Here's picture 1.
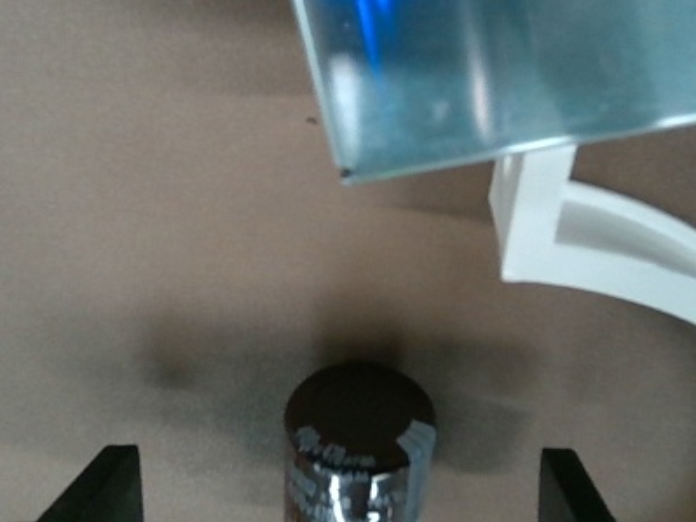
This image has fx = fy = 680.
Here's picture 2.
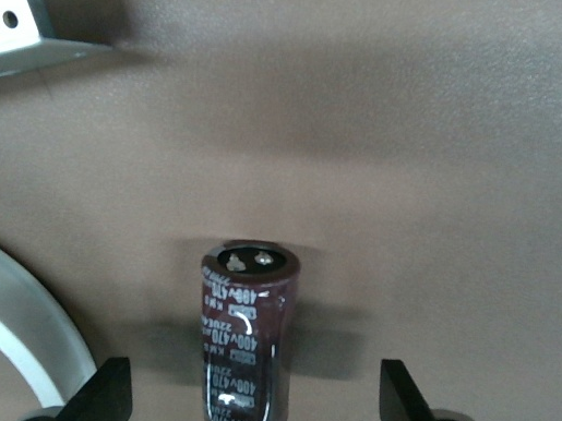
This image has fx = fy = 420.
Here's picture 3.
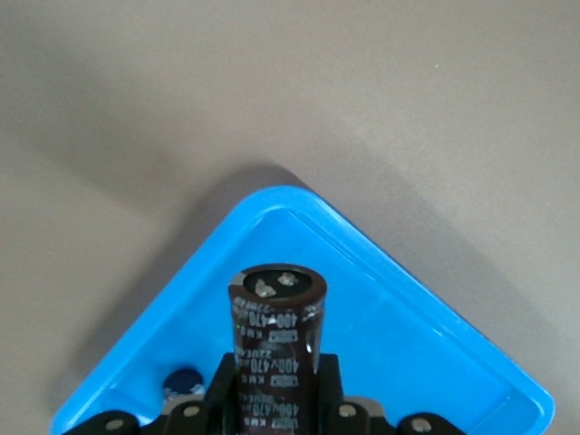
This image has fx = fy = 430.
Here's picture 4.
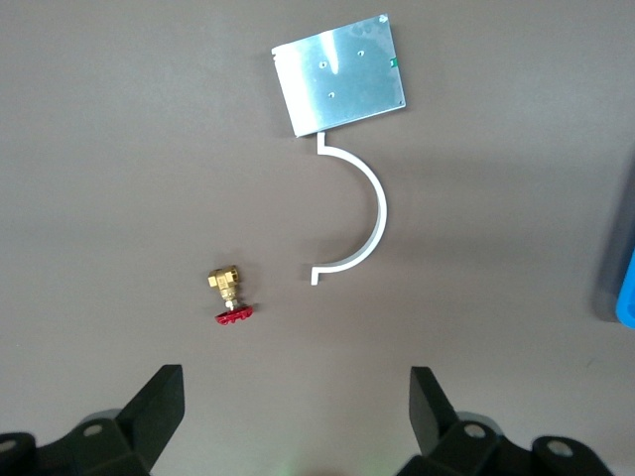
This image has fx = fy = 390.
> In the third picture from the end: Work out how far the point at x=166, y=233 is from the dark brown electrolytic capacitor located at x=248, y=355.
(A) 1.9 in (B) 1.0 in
A
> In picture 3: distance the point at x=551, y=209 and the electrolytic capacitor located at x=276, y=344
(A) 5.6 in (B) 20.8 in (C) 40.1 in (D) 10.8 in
D
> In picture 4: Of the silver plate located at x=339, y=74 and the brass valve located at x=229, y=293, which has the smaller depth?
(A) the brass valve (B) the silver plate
B
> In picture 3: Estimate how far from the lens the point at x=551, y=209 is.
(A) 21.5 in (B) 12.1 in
B
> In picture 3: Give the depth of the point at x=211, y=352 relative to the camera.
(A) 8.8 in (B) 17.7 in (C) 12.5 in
C
